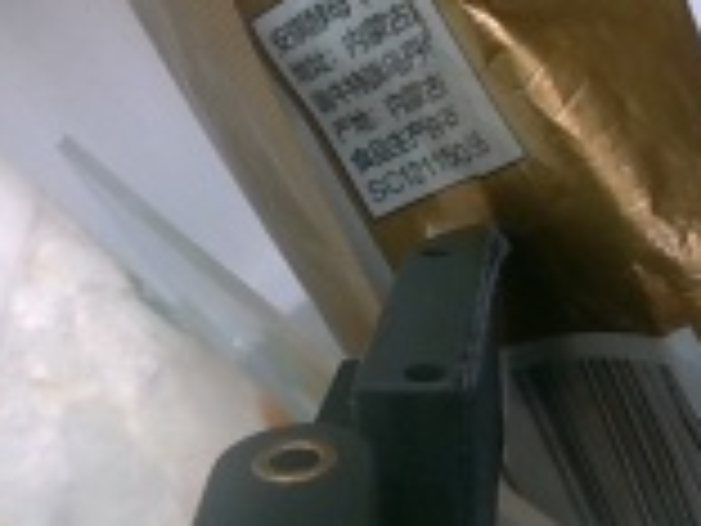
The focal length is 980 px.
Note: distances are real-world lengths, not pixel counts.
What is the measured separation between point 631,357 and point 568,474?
0.067 feet

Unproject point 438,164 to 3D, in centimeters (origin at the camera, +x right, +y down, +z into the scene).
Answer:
(0.9, -1.0, 10.3)

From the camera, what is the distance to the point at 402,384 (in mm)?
76

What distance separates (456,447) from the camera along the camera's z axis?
0.076m

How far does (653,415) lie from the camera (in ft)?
0.315

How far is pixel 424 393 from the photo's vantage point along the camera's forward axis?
7.6 cm

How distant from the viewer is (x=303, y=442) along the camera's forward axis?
7.7cm

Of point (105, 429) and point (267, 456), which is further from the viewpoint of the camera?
point (105, 429)

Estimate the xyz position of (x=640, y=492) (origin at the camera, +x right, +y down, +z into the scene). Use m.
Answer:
(0.031, 0.025, 0.101)

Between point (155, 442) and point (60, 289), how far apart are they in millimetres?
18

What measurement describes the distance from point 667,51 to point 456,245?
0.028 m

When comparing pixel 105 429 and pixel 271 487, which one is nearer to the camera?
pixel 271 487

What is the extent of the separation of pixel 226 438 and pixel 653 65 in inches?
2.34

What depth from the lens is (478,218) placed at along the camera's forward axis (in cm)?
10.2

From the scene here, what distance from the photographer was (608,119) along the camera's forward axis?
3.57 inches

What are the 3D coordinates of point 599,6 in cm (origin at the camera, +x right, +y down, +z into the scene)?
(2.4, -2.4, 9.2)

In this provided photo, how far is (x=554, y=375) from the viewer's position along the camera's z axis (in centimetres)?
10.4

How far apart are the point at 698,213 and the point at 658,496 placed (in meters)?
0.031

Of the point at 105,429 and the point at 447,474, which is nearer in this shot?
the point at 447,474

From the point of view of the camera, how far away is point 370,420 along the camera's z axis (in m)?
0.077
